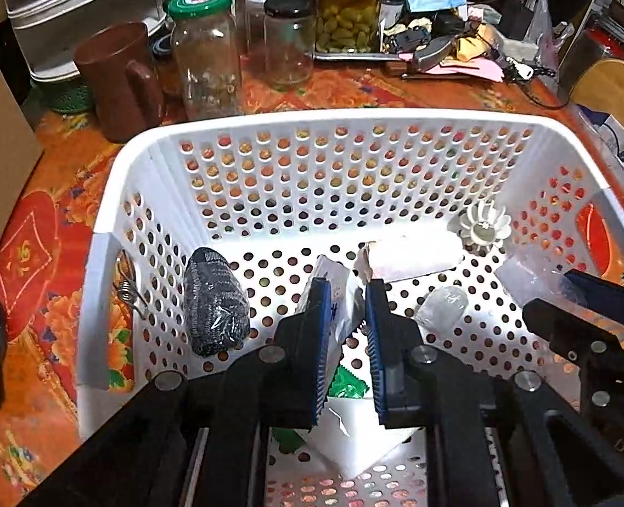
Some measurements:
What depth would a depth sensor at the camera report for the spot at x=453, y=164? I need it in cm. Round it. Leave out the unit.
22
Depth to the spot at x=315, y=73, please. I need it in cm. Round it. Leave out the unit.
39
Camera distance of the spot at x=125, y=235? I need it in cm. Round it. Leave out the unit.
15
Estimate how far from the lens the spot at x=421, y=275 is. I need it in cm. Round it. Leave out the unit.
25
Next, the distance between the spot at x=421, y=275 and the spot at x=315, y=73. I need it in cm. Round it. Leave out the unit.
30
Give me the direct distance from the spot at x=454, y=350 to the spot at x=125, y=235. I need it in cm. Round it. Leave out the unit.
23
Please estimate how far the spot at x=453, y=164 lies from the spot at x=383, y=254. I need it in cm. Round it. Leave out the unit.
8
